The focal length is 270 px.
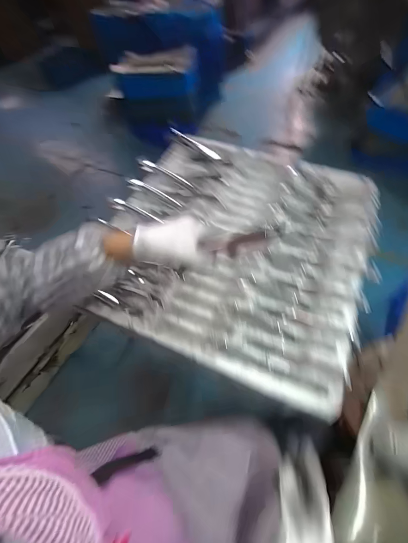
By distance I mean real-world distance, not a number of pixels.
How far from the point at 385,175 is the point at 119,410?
7.889ft

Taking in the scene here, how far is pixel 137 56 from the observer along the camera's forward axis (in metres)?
1.971

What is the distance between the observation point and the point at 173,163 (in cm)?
74.5

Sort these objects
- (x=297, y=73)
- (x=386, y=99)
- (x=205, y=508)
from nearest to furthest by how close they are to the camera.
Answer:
1. (x=205, y=508)
2. (x=386, y=99)
3. (x=297, y=73)

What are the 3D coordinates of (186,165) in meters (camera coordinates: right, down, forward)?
(-0.044, -0.304, 0.748)

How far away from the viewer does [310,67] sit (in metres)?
2.097

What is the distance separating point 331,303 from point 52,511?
0.461 metres

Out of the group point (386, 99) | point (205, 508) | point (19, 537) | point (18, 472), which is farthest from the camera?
point (386, 99)

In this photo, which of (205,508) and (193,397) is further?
(193,397)

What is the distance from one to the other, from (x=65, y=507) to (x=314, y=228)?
0.589 meters

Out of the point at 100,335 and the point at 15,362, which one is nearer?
the point at 15,362

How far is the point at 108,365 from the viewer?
1.316m

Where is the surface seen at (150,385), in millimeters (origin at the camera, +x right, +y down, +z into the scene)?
(-236, 523, 1300)

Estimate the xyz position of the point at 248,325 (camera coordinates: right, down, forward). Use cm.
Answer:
(8.9, 10.3, 51.2)

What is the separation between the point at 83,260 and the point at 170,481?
381mm

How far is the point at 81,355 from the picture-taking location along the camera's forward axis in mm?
1312

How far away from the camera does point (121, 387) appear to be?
129.6 cm

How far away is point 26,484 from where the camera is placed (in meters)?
0.243

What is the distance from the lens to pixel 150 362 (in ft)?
4.364

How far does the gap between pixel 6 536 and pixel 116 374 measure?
117.6 centimetres

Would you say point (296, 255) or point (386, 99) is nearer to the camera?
point (296, 255)

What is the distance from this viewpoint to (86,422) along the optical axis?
123.3cm

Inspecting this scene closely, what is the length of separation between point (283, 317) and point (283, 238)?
18.3cm
